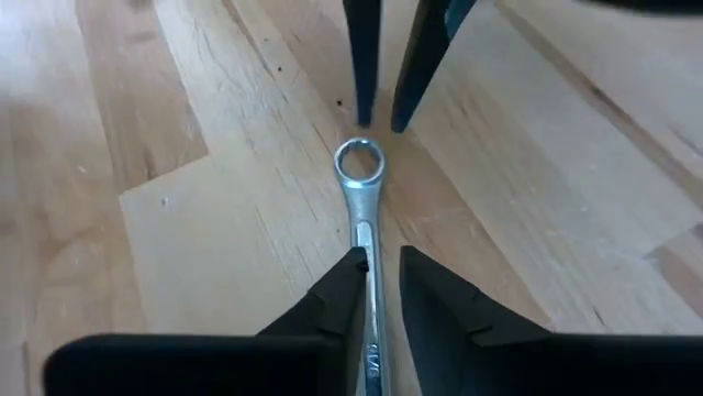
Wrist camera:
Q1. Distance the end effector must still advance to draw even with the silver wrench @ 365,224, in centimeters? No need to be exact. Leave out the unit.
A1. 3

